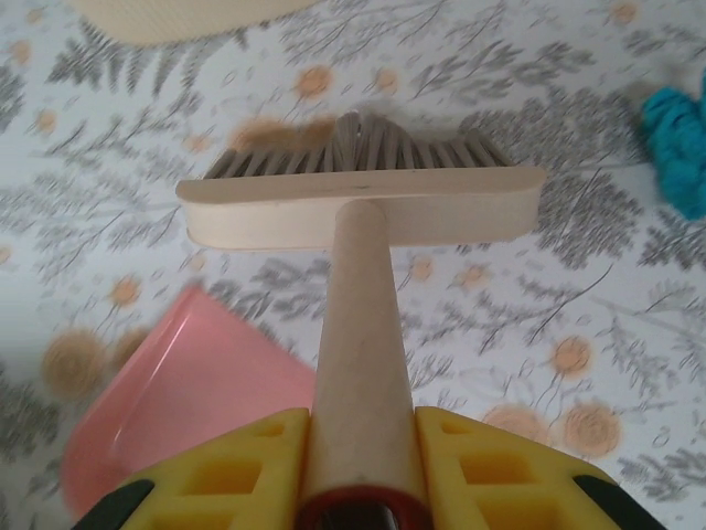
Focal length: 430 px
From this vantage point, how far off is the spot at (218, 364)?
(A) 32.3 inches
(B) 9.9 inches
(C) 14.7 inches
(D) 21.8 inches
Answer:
(B)
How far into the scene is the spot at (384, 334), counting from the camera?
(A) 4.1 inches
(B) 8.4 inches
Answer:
(A)
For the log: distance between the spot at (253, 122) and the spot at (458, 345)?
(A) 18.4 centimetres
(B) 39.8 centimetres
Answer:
(A)
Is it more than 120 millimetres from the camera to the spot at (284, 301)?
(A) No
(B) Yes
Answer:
(B)
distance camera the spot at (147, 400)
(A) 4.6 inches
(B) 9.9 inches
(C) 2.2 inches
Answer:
(B)
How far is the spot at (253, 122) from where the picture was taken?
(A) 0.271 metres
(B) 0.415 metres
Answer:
(A)
